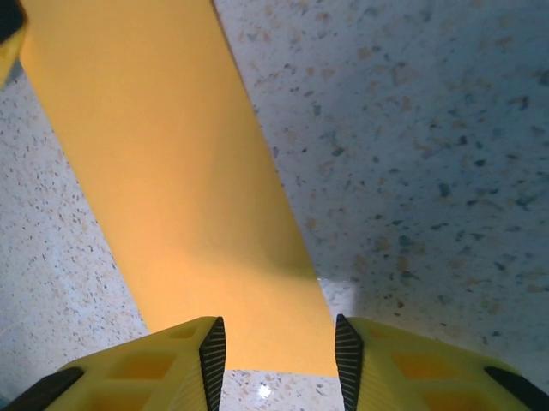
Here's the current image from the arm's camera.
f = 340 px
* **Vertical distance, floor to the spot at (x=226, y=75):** 0.0 inches
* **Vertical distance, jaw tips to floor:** 0.6 inches
